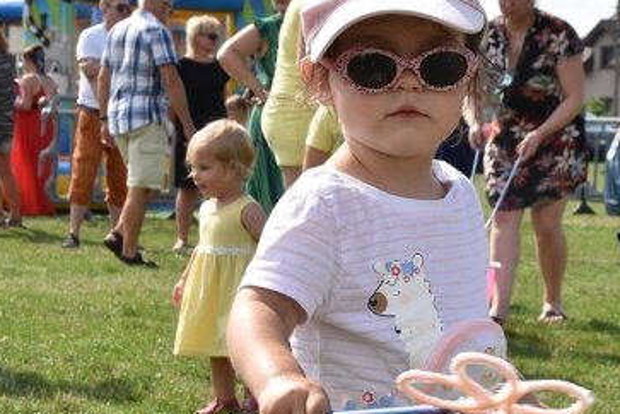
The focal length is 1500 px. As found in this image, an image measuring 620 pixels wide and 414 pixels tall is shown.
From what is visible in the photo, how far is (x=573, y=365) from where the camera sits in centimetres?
688

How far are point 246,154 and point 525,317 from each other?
3460mm

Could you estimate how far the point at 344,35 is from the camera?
7.64 ft

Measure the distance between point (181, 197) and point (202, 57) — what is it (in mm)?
1108

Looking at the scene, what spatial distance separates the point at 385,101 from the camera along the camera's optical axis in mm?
2272

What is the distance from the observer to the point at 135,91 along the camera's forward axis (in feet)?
34.3

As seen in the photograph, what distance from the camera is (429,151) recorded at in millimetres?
2336

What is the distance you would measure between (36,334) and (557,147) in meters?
2.74

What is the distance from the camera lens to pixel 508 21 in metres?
7.36

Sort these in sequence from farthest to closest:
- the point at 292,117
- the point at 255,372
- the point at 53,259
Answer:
1. the point at 53,259
2. the point at 292,117
3. the point at 255,372

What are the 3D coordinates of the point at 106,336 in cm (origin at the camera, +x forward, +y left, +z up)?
(723, 99, -63)

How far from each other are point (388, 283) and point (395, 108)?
26 cm

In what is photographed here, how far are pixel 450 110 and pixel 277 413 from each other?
644mm

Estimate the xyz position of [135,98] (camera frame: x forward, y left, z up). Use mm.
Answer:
(10443, 1211, 752)

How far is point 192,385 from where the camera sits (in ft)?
19.9

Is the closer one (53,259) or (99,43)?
(53,259)

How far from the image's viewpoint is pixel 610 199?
19407mm

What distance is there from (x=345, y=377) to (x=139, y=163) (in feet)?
26.5

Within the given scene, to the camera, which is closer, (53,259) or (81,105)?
(53,259)

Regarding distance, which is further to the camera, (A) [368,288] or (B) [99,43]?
(B) [99,43]

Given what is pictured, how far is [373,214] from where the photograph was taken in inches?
90.0

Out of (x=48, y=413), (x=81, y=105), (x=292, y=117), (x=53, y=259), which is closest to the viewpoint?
(x=48, y=413)

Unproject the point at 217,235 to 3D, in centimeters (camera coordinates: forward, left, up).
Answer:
(564, 35, -11)
